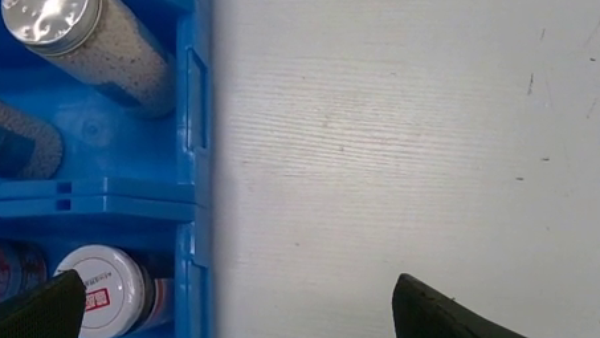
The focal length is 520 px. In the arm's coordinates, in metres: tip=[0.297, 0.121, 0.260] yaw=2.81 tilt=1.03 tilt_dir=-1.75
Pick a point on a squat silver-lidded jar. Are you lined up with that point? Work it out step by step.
Squat silver-lidded jar: at (62, 13)
Where the gripper would land if it went straight down: (331, 290)
Gap right in the image: about -0.131 m
Gap up in the image: about 0.150 m
Image right, in the arm's axes = (cos(yaw), sin(yaw)) = (cos(2.81), sin(2.81)) = (-0.946, 0.326)
Image up, in the arm's axes = (-sin(yaw), cos(yaw)) = (-0.326, -0.946)
Move = gap right * image right + gap up * image up = -0.131 * (-0.946, 0.326) + 0.150 * (-0.326, -0.946) = (0.075, -0.185) m
New position = tip + move = (0.297, 0.121) + (0.075, -0.185) = (0.372, -0.064) m
Length of the move = sqrt(0.075^2 + (-0.185)^2) = 0.200 m
Lined up (within 0.02 m)? 0.200 >= 0.02, so no
